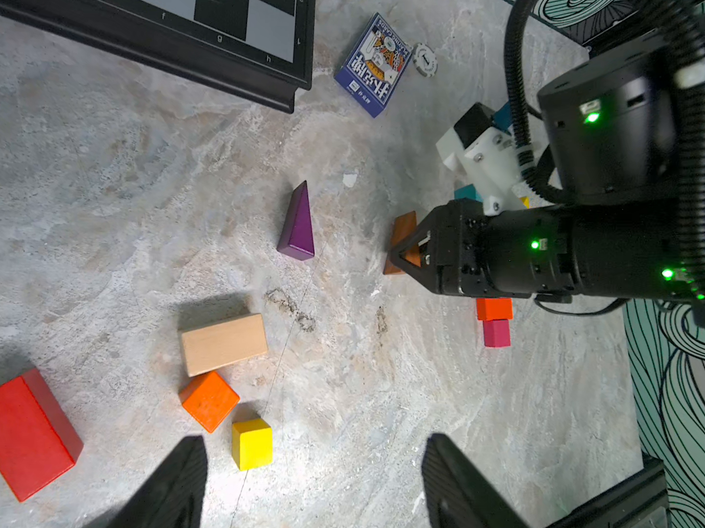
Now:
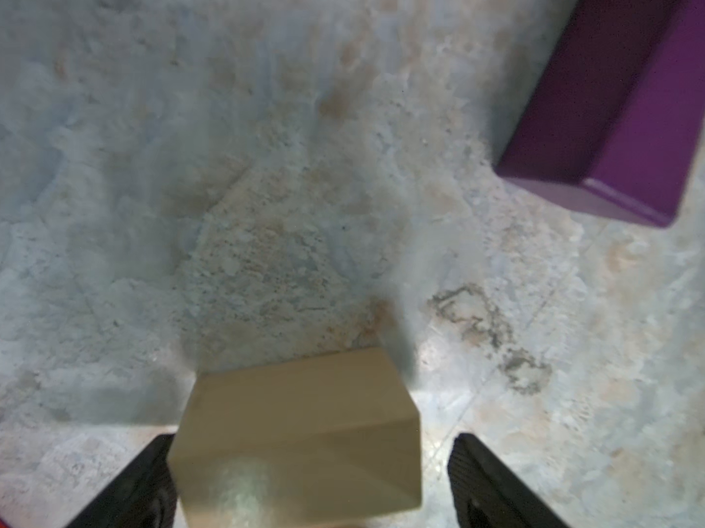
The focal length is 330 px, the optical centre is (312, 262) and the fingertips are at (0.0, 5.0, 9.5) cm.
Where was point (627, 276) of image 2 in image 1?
[329, 283]
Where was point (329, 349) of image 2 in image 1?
[230, 315]
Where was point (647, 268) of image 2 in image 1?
[334, 280]
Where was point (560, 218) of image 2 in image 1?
[301, 264]
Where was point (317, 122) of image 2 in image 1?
[220, 236]
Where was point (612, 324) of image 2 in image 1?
[330, 300]
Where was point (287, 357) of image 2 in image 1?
[214, 320]
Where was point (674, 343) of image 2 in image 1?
[354, 307]
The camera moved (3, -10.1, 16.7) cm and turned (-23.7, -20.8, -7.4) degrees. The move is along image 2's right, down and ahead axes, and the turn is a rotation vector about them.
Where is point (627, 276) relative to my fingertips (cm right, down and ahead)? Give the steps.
Match in image 1: (329, 283)
Lens distortion: small
Without the rotation = (329, 283) rotated by (23.7, 20.8, 7.4) degrees = (471, 147)
Shift in x = 471 - 627 = -156 px
Pixels from centre = 471 - 312 = 159 px
Depth = (focal length × move right - pixels from centre × move ahead) / shift = (330 × 3 - 159 × 16.7) / (-156) = (990 - 2655.3) / (-156) = -1665.3 / (-156) = 10.7 cm
Right of the camera = (x - centre x) × depth / focal length = (627 - 312) × 10.7 / 330 = 10.2 cm
Down from the camera = (y - centre y) × depth / focal length = (276 - 262) × 10.7 / 330 = 0.5 cm
From the fingertips = (right, down, depth) - fingertips = (10.2, 0.5, 10.7) - (0.0, 5.0, 9.5) = (10.2, -4.5, 1.2) cm
Between the fingers? no
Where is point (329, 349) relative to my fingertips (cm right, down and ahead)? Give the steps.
Match in image 1: (230, 315)
Lens distortion: small
Without the rotation = (230, 315) rotated by (23.7, 20.8, 7.4) degrees = (355, 172)
Shift in y = 172 - 349 = -177 px
Pixels from centre = 172 - 262 = -90 px
Depth = (focal length × move down - pixels from centre × move ahead) / shift = (330 × (-10.1) - (-90) × 16.7) / (-177) = (-3333 - (-1503)) / (-177) = -1830 / (-177) = 10.3 cm
Right of the camera ≈ 0.5 cm
Down from the camera ≈ 2.5 cm
From the fingertips = (right, down, depth) - fingertips = (0.5, 2.5, 10.3) - (0.0, 5.0, 9.5) = (0.5, -2.5, 0.8) cm
Between the fingers? no
